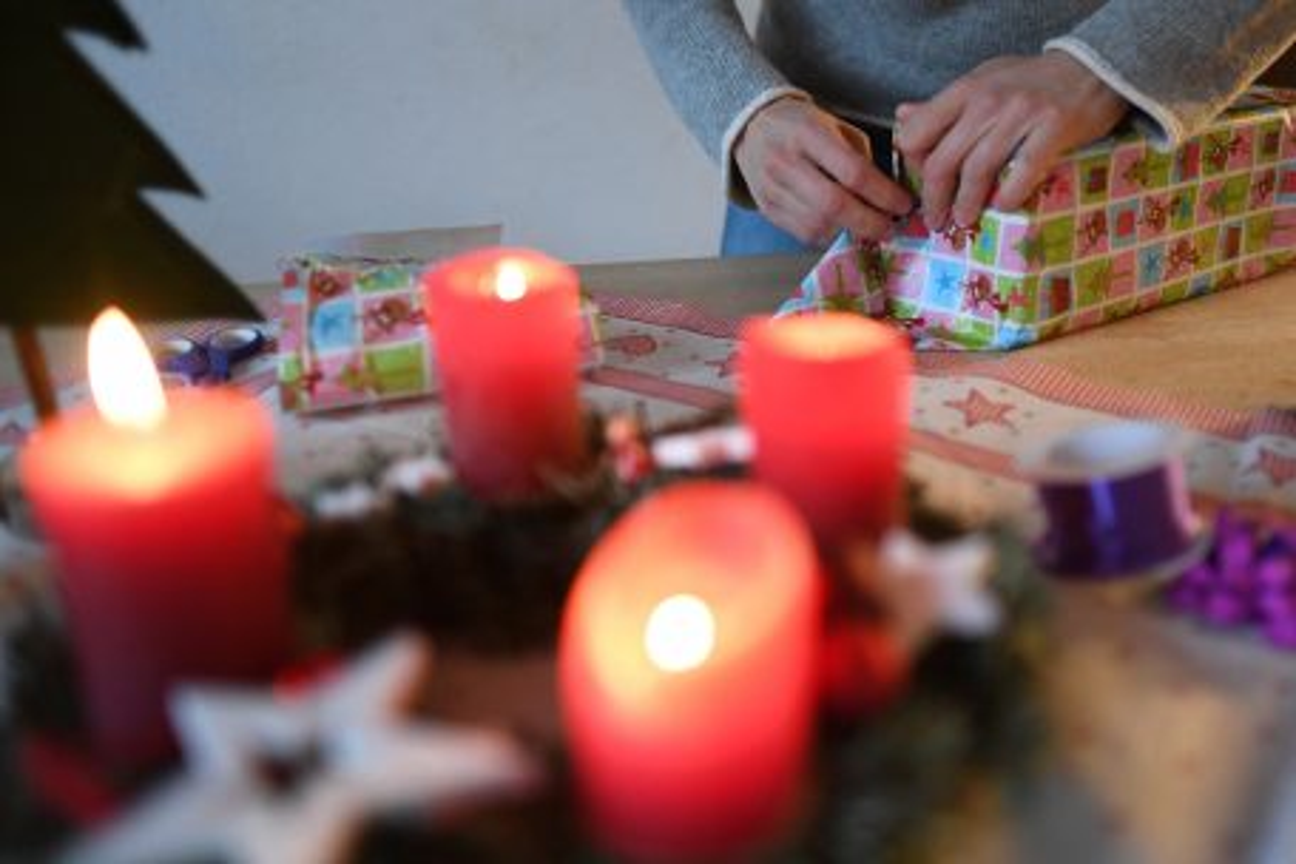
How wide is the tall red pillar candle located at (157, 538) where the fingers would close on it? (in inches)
2.5
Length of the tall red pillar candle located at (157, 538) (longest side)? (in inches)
4.7
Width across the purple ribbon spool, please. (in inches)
2.2
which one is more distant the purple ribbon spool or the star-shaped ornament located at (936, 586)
purple ribbon spool
